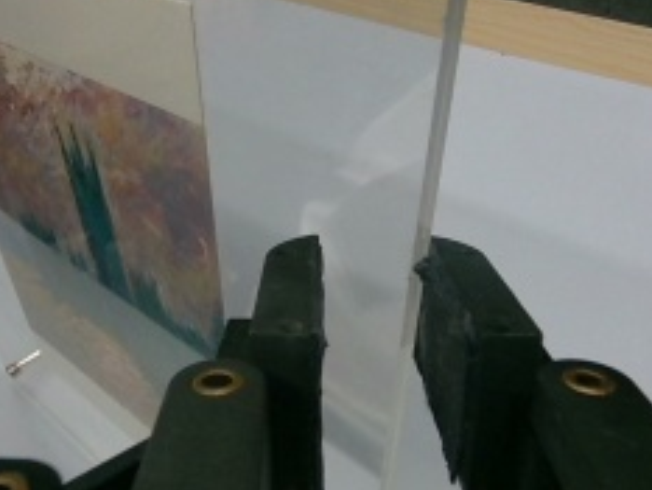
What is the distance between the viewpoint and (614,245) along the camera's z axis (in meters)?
0.336

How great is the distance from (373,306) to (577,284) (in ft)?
0.862

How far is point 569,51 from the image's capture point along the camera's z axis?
47.6cm

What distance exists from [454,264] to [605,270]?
0.272m

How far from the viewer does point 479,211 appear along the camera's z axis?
36.7cm

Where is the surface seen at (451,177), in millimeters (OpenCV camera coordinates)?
(80, -43, 388)

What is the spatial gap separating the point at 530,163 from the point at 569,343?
0.127 meters

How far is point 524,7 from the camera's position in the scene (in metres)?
0.522

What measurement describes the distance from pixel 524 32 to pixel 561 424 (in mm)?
496

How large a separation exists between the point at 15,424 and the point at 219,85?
0.297 meters

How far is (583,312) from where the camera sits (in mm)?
314

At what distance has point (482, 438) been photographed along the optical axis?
0.077 meters

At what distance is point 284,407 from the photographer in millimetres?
72

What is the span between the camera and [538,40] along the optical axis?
48.9 cm

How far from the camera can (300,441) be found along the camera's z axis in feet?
0.240

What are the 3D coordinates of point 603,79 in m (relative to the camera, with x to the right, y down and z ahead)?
(0.190, -0.113, 0.419)

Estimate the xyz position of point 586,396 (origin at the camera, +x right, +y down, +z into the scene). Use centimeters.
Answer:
(2.9, 1.7, 6.7)

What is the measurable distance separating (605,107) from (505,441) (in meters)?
0.381
